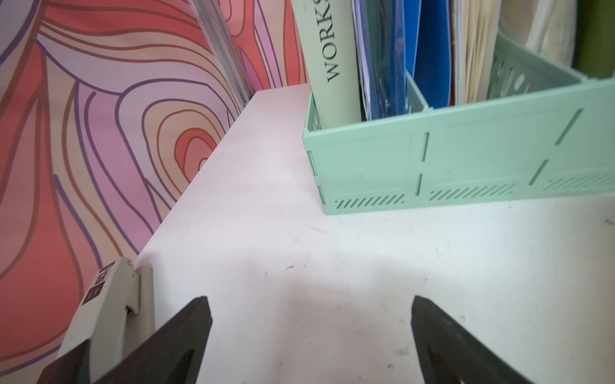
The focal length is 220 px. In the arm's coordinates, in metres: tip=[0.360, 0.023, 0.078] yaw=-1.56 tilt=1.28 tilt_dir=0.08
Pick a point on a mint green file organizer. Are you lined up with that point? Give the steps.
Mint green file organizer: at (528, 144)
Going straight down, the gripper lands at: (333, 348)
Gap right in the image ≈ 0.146 m
Gap up in the image ≈ 0.085 m
Image right, in the arm's axes = (cos(yaw), sin(yaw)) = (cos(-1.56), sin(-1.56)) = (0.011, -1.000)
Image up, in the arm's axes = (-sin(yaw), cos(yaw)) = (1.000, 0.011)
Move = gap right × image right + gap up × image up = 0.146 × (0.011, -1.000) + 0.085 × (1.000, 0.011) = (0.087, -0.145) m
Target = tip + move = (0.360, 0.023) + (0.087, -0.145) = (0.447, -0.122) m
Length of the move = √(0.087² + (-0.145)²) = 0.169 m
Lined up (within 0.02 m)? 0.169 ≥ 0.02, so no
